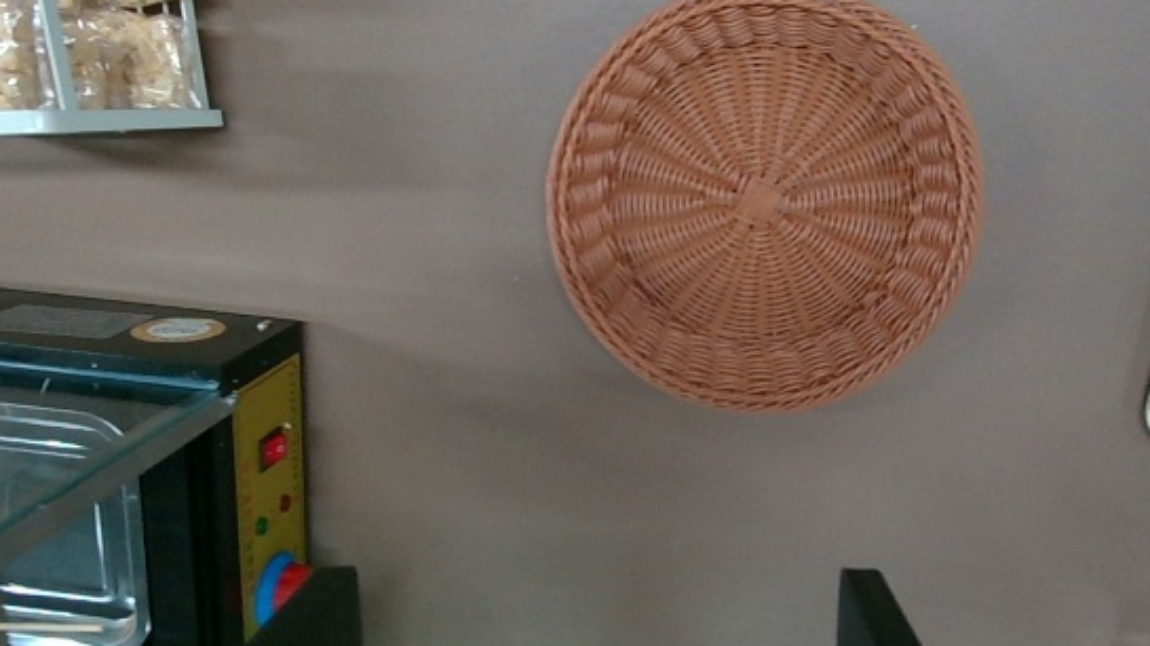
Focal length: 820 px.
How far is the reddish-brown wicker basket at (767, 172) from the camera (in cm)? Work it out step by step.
Actual size ~ 28.9 cm
Edge pixels: (549, 196), (980, 196)
Size in pixels = 980 - 549 = 431 px
Depth = focal length * actual size / size in pixels = 820 * 28.9 / 431 = 55.0 cm
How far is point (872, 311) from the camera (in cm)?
59.7
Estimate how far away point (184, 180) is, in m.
0.631
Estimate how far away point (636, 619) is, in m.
0.709
